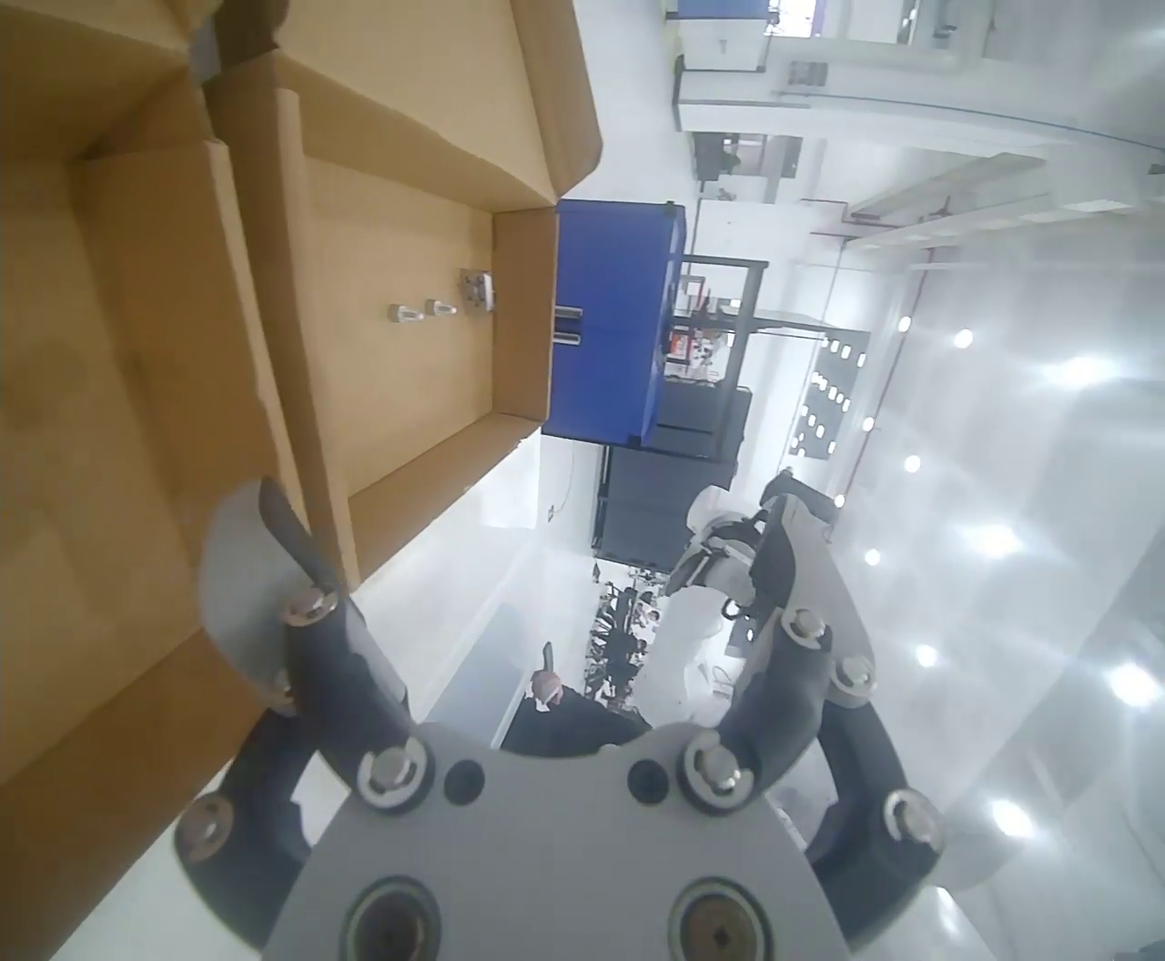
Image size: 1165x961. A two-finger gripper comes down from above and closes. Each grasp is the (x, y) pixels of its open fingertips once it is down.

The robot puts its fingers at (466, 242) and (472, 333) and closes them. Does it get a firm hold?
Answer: Yes

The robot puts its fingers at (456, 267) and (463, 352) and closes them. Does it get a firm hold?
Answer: No

